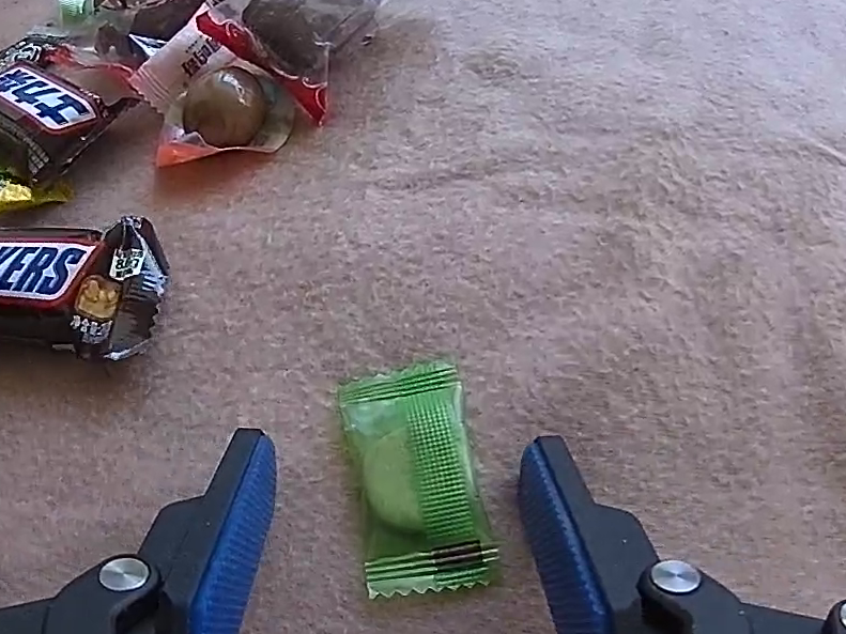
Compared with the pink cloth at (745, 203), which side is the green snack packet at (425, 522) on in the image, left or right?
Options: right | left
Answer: left
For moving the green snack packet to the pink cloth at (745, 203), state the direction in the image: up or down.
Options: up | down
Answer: up
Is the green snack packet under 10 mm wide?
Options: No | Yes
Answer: No
